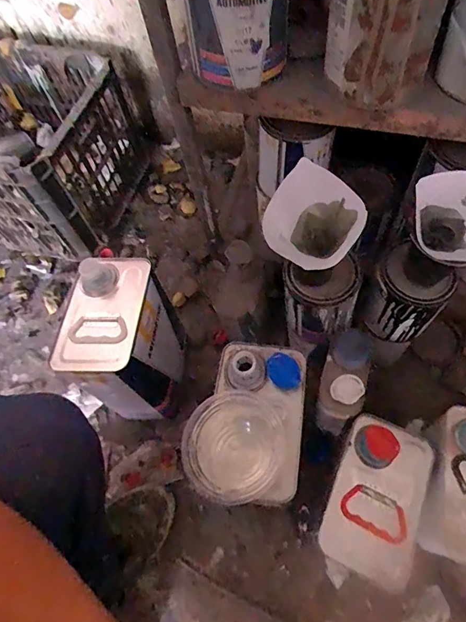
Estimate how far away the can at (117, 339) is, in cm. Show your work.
Opposite edges: (124, 258), (124, 418)
Real size ≈ 25.0 cm
Apparent size = 418 - 258 = 160 px
Focal length ≈ 410 px
Distance = focal length * real size / apparent size = 410 * 25.0 / 160 = 64.1 cm
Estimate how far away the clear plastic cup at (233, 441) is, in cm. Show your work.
Opposite edges: (233, 391), (233, 506)
Real size ≈ 11.3 cm
Apparent size = 506 - 391 = 115 px
Distance = focal length * real size / apparent size = 410 * 11.3 / 115 = 40.3 cm
